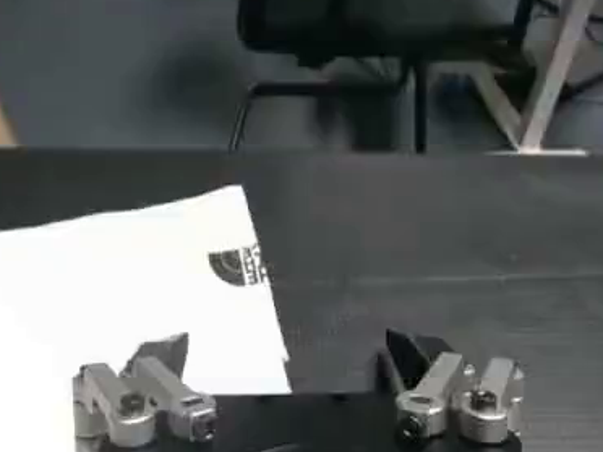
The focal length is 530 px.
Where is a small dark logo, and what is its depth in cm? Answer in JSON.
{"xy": [237, 266], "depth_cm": 26.3}
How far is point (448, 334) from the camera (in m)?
0.232
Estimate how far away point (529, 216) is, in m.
0.280
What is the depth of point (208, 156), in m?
0.331
